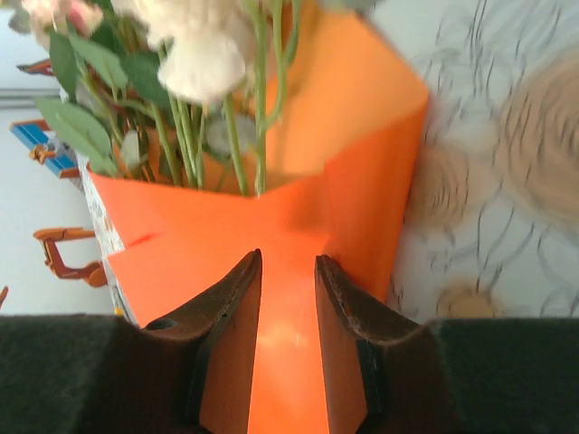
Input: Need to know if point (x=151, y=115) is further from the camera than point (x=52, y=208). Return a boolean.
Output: False
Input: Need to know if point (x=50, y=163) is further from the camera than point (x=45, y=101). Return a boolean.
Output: True
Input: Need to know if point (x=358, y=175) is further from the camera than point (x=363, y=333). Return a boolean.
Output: True
